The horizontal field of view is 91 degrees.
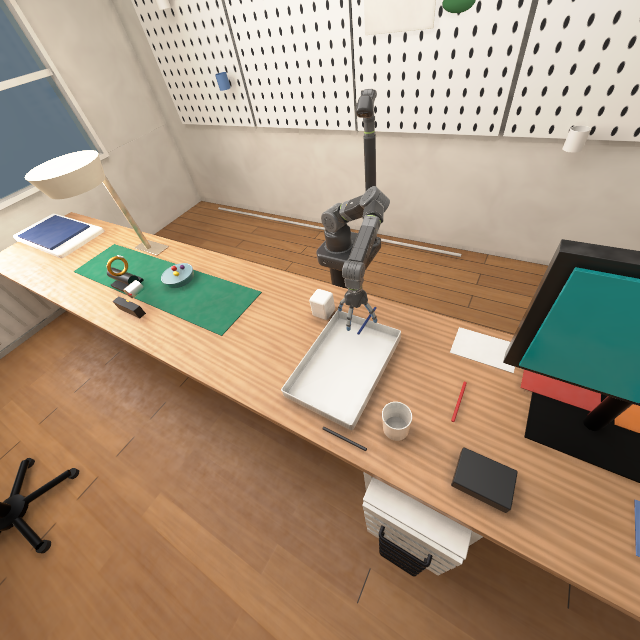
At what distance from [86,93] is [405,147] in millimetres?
2987

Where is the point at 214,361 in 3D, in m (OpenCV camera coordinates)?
(-0.495, 0.195, 1.478)

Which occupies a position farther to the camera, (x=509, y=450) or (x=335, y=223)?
(x=335, y=223)

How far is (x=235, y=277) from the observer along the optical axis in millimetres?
1881

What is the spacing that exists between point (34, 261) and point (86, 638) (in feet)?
7.764

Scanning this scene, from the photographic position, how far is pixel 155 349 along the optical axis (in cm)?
158.3

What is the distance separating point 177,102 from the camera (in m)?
3.295

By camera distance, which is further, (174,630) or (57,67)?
(57,67)

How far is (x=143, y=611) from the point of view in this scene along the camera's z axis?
1.488 meters

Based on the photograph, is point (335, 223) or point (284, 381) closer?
point (284, 381)

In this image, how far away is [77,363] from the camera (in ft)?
8.616

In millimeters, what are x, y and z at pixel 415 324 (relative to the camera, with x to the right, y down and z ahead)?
(440, 21, 1452)

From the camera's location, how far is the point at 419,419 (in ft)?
3.799

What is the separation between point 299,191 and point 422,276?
162.1 cm

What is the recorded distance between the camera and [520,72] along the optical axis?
185.1 centimetres

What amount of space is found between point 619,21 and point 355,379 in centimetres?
218.2

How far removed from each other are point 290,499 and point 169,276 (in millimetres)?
1458

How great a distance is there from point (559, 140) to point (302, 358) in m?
2.162

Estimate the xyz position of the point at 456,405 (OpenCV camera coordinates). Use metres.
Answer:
(0.504, 0.316, 1.164)

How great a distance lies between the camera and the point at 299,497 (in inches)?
67.55

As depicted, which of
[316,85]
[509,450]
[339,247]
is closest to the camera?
[509,450]

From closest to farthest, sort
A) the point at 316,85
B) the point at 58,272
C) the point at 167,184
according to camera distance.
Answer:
the point at 58,272 < the point at 316,85 < the point at 167,184

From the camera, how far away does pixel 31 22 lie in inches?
99.09
